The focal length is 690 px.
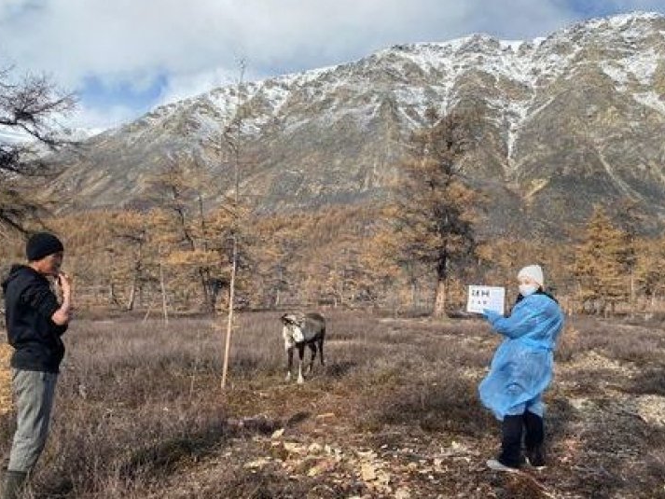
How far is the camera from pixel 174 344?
50.5 ft

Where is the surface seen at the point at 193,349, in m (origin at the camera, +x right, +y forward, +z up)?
(-2.93, 14.57, -2.10)

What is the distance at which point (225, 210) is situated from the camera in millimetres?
12675

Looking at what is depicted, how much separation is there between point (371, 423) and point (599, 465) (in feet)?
8.39

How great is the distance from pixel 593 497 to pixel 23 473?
4.67 meters

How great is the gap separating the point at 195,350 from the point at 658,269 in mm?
51893

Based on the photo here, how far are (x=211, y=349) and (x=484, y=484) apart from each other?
9.46 m

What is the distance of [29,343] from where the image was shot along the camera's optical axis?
4.91 m

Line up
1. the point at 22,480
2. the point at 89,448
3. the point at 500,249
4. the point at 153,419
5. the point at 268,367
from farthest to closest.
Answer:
the point at 500,249, the point at 268,367, the point at 153,419, the point at 89,448, the point at 22,480

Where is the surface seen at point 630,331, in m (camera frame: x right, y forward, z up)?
(12.08, 28.06, -3.33)

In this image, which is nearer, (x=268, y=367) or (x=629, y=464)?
(x=629, y=464)

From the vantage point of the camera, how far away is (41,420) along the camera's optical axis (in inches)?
194

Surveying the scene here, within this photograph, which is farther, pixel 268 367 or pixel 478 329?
pixel 478 329

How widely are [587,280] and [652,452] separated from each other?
53.0 m

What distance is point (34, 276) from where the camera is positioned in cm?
495

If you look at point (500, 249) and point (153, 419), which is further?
point (500, 249)

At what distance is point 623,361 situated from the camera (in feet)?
55.7

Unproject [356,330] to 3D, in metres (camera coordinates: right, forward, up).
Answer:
(0.84, 23.87, -2.80)

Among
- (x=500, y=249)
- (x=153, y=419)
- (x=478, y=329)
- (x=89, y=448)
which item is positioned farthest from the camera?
(x=500, y=249)

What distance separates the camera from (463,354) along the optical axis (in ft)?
52.2

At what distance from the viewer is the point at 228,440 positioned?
7.35 m

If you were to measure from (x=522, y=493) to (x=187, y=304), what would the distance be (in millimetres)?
53165

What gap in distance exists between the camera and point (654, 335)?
2666 centimetres
